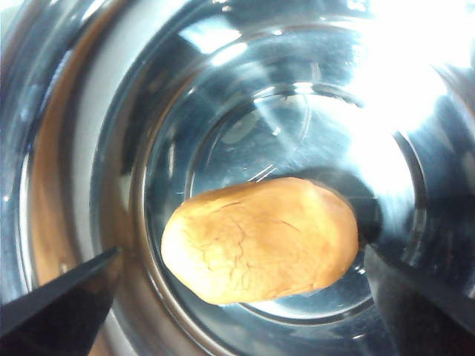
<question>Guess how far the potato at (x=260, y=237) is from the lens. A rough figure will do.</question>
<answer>Roughly 129 mm.</answer>
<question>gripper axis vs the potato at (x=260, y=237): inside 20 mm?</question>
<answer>Yes.</answer>
